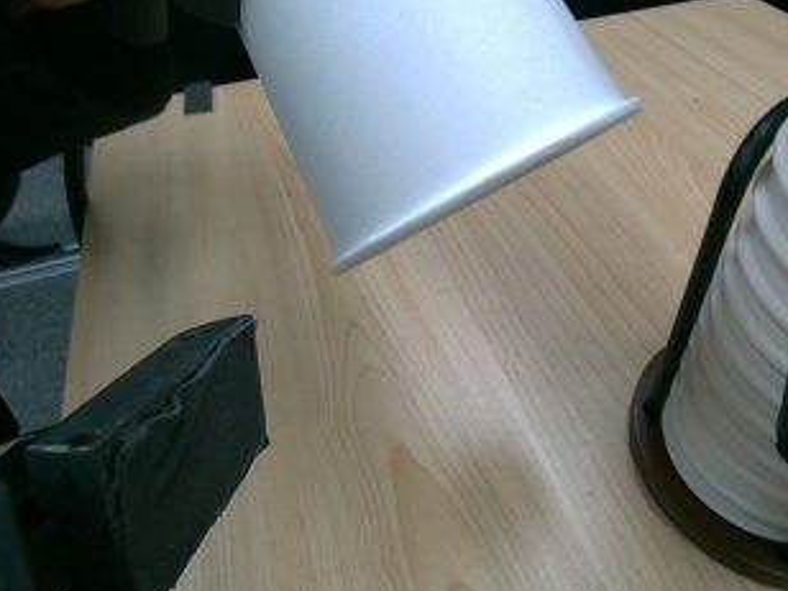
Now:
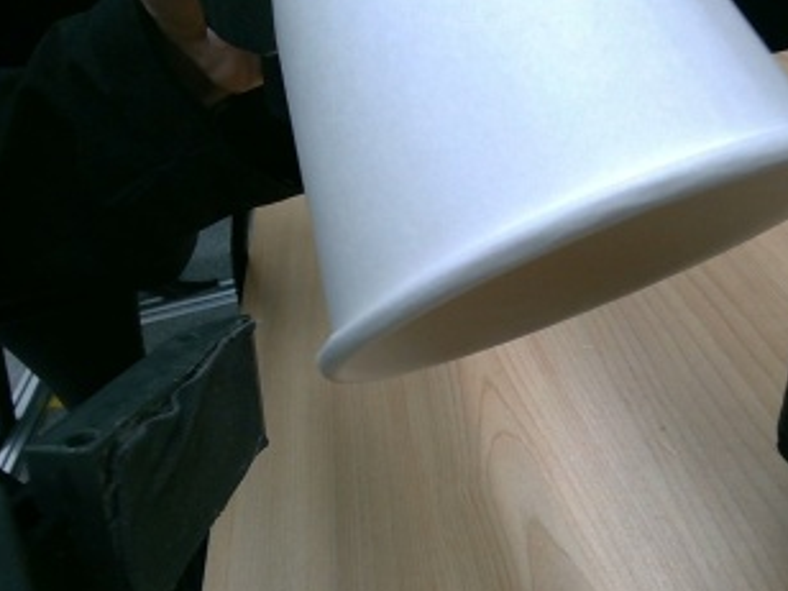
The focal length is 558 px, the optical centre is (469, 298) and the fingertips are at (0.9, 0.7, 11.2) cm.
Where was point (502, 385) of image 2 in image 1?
[367, 323]
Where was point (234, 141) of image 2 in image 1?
[53, 57]
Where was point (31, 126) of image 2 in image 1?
out of view
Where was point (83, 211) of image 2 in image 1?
out of view
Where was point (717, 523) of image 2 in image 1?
[563, 433]
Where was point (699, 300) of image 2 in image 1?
[553, 238]
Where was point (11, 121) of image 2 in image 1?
out of view
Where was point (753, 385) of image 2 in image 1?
[598, 312]
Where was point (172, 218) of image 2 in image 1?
out of view
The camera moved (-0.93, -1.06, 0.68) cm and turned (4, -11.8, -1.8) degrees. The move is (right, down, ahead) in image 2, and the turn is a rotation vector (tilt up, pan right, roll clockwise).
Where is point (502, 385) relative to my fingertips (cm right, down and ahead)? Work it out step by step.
Match in image 1: (367, 323)
Lens distortion: small
Without the rotation = (367, 323) rotated by (-4, 11.8, 1.8) degrees = (481, 360)
Shift in y = 360 − 385 = -25 px
Pixels from centre = 360 − 298 = 62 px
Depth = (focal length × move down − pixels from centre × move ahead) ÷ shift = (558 × (-1.06) − 62 × 0.68) ÷ (-25) = (-591.48 − 42.16) ÷ (-25) = -633.64 ÷ (-25) = 25.3 cm
Right of the camera = (x − centre x) × depth ÷ focal length = (502 − 469) × 25.3 ÷ 558 = 1.5 cm
Down from the camera = (y − centre y) × depth ÷ focal length = (385 − 298) × 25.3 ÷ 558 = 3.9 cm
Offset = (right, down, depth) − fingertips = (1.5, 3.9, 25.3) − (0.9, 0.7, 11.2) = (0.6, 3.2, 14.1) cm
Would closing now pinch that exact spot? no
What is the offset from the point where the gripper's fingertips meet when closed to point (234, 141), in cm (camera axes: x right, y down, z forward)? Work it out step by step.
Match in image 1: (53, 57)
Lens distortion: small, but the parallax is too slight for a reliable depth
Estimated depth ≈ 24.4 cm
Right of the camera = (x − centre x) × depth ÷ focal length = (234 − 469) × 24.4 ÷ 558 = -10.3 cm
Down from the camera = (y − centre y) × depth ÷ focal length = (141 − 298) × 24.4 ÷ 558 = -6.9 cm
Offset = (right, down, depth) − fingertips = (-10.3, -6.9, 24.4) − (0.9, 0.7, 11.2) = (-11.2, -7.6, 13.2) cm
Would closing now pinch that exact spot? no
